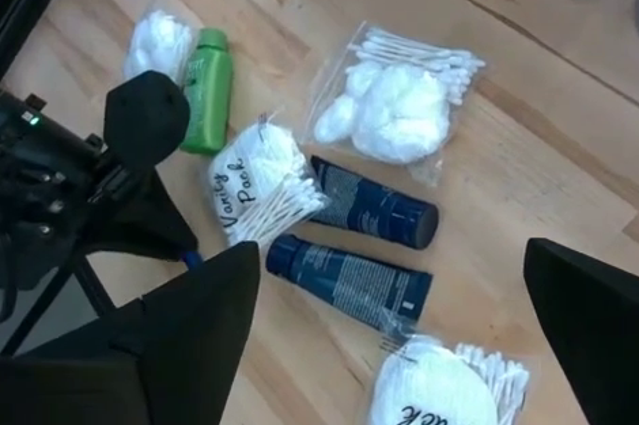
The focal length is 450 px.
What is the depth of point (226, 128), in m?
0.351
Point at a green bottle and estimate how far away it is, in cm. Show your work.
Pixel: (210, 63)
Edge pixels: (201, 154), (212, 28)
Size in the image = √((212 − 201)² + (154 − 28)²) = 126 px
True size ≈ 9.9 cm
Distance = focal length × true size ÷ size in the image = 450 × 9.9 ÷ 126 = 35.4 cm
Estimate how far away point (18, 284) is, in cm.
24.4
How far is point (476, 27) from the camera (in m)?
0.280
